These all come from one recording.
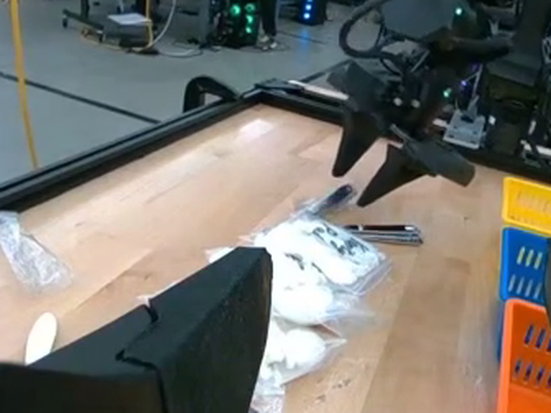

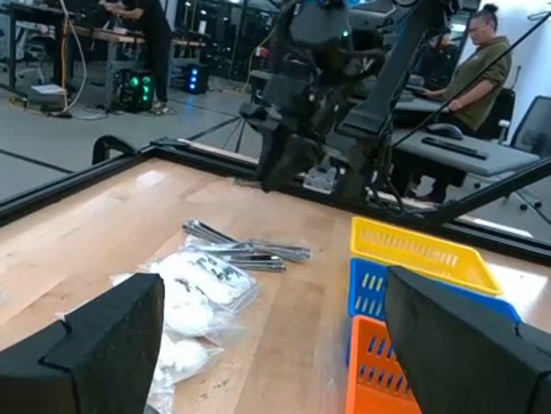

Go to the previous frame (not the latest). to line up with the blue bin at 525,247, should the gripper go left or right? Right
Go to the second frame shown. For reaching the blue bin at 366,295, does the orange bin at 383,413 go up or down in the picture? Up
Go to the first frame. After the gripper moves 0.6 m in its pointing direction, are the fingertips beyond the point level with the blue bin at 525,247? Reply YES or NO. YES
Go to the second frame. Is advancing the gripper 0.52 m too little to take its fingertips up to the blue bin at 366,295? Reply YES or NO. NO
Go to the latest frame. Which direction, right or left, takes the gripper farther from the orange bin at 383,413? Left
